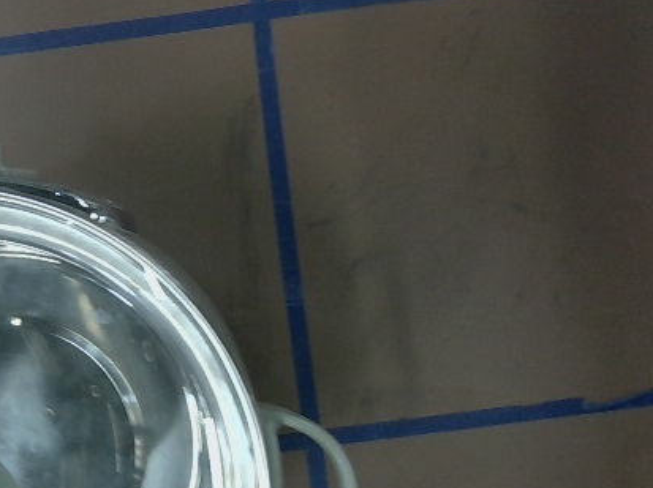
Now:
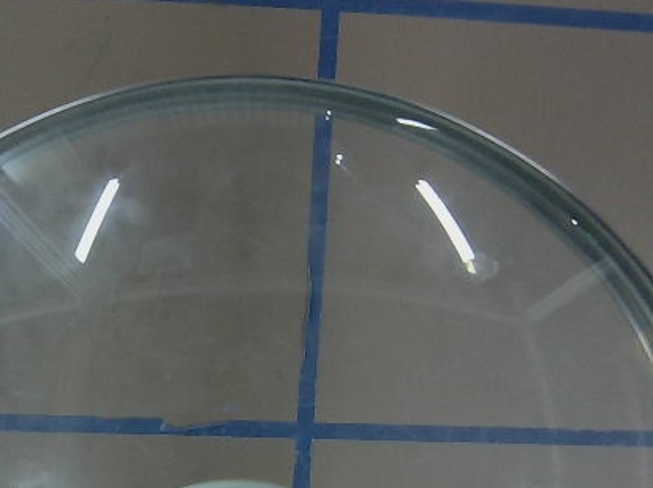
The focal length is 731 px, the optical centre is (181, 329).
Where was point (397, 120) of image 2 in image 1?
out of view
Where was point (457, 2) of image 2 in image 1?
out of view
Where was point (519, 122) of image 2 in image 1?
out of view
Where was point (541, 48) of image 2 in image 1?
out of view
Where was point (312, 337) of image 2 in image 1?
out of view
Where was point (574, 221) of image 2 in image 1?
out of view
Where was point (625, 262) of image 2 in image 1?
out of view
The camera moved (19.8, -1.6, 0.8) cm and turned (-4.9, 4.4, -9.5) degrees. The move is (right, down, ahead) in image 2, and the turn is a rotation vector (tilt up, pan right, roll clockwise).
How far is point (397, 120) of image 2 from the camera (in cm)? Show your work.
Match in image 1: out of view, so can't triangulate
Depth by eye ≈ 18.6 cm
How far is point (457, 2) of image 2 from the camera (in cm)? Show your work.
Match in image 1: out of view, so can't triangulate
Depth by eye ≈ 39.3 cm
